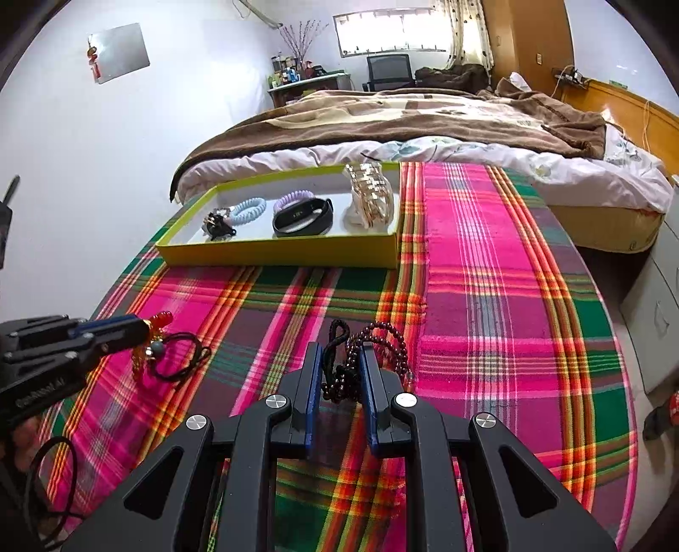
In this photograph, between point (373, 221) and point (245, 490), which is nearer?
point (245, 490)

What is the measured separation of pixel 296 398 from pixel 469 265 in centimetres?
17.3

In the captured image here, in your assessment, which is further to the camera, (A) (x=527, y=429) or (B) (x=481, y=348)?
(B) (x=481, y=348)

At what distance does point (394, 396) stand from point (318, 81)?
9.142 feet

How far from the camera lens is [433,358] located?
0.15 m

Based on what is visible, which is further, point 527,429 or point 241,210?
point 241,210

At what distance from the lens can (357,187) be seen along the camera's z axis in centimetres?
21.9

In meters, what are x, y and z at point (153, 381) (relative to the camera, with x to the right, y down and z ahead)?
(-0.152, 0.080, 0.166)

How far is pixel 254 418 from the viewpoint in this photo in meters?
0.07

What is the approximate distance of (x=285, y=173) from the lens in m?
0.32

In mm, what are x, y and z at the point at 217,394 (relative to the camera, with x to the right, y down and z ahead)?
(-82, 75, 154)

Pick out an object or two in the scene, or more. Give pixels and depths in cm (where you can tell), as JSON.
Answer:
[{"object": "plaid tabletop", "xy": [488, 272], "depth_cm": 18.3}, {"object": "dark bead strand", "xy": [382, 340]}]

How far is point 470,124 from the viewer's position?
0.69 m

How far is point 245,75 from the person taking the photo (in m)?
1.66

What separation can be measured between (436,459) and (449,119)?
1013mm

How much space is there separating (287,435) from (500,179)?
374mm

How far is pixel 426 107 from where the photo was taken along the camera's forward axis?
3.213 feet

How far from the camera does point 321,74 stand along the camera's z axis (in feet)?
6.64
